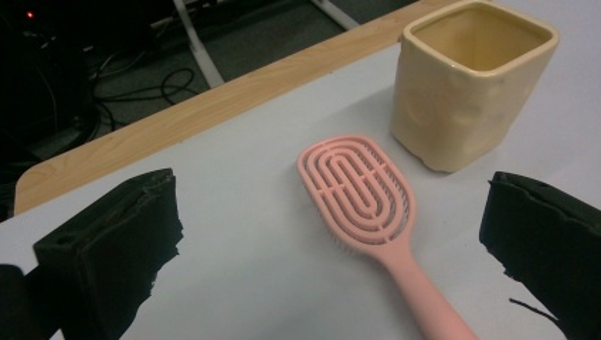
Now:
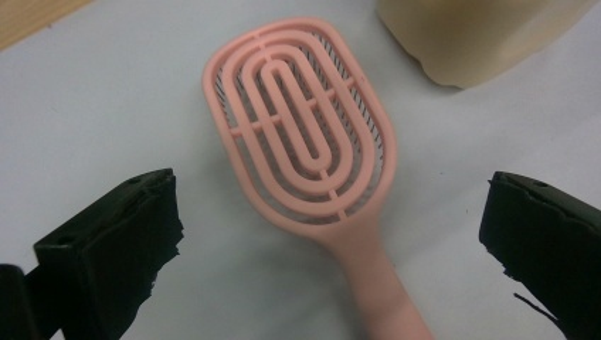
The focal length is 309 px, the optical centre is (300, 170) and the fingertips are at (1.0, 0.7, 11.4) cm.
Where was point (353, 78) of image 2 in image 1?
[386, 163]
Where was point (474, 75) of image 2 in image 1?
[454, 163]
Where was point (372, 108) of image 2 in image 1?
[398, 178]
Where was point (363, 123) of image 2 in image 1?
[394, 186]
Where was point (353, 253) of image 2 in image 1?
[397, 262]
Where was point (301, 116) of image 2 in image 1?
[357, 184]
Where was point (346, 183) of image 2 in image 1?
[387, 221]
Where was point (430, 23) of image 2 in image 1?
[425, 135]
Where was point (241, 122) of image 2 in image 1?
[323, 187]
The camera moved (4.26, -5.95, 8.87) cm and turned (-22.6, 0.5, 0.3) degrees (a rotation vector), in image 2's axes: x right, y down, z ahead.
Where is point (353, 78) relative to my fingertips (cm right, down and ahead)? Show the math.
In image 1: (386, 163)
Lens distortion: small
Without the rotation = (386, 163) rotated by (22.6, -0.5, -0.3) degrees = (391, 33)
Parallax in y = 33 - 78 = -45 px
Pixels from centre = 33 - 170 = -137 px
Depth = (focal length * move down - pixels from centre * move ahead) / parallax = (309 * (-5.95) - (-137) * 8.87) / (-45) = (-1838.55 - (-1215.19)) / (-45) = -623.36 / (-45) = 13.9 cm
Right of the camera = (x - centre x) * depth / focal length = (353 - 300) * 13.9 / 309 = 2.4 cm
Down from the camera = (y - centre y) * depth / focal length = (78 - 170) * 13.9 / 309 = -4.1 cm
From the fingertips = (right, down, depth) - fingertips = (2.4, -4.1, 13.9) - (1.0, 0.7, 11.4) = (1.4, -4.8, 2.5) cm
Between the fingers? no
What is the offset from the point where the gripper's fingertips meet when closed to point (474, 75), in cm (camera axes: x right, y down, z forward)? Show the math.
In image 1: (454, 163)
Lens distortion: small
Without the rotation = (454, 163) rotated by (22.6, -0.5, -0.3) degrees = (464, 33)
Parallax in y = 33 - 75 = -42 px
Pixels from centre = 33 - 170 = -137 px
Depth = (focal length * move down - pixels from centre * move ahead) / parallax = (309 * (-5.95) - (-137) * 8.87) / (-42) = (-1838.55 - (-1215.19)) / (-42) = -623.36 / (-42) = 14.8 cm
Right of the camera = (x - centre x) * depth / focal length = (474 - 300) * 14.8 / 309 = 8.3 cm
Down from the camera = (y - centre y) * depth / focal length = (75 - 170) * 14.8 / 309 = -4.6 cm
From the fingertips = (right, down, depth) - fingertips = (8.3, -4.6, 14.8) - (1.0, 0.7, 11.4) = (7.3, -5.3, 3.4) cm
Between the fingers? no
